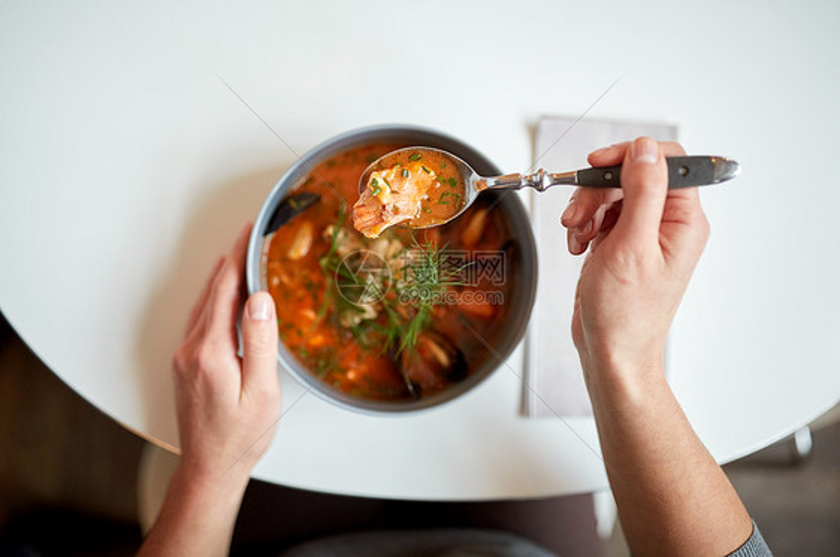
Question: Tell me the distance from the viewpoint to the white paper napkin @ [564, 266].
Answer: around 48.8 cm

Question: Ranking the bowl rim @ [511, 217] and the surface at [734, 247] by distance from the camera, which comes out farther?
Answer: the surface at [734, 247]

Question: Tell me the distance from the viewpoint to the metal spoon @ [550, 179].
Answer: around 36.9 cm

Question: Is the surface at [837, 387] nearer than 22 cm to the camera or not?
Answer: nope

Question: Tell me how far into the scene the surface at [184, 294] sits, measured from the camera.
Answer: around 50.9 cm

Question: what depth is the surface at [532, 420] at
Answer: around 52.2 cm

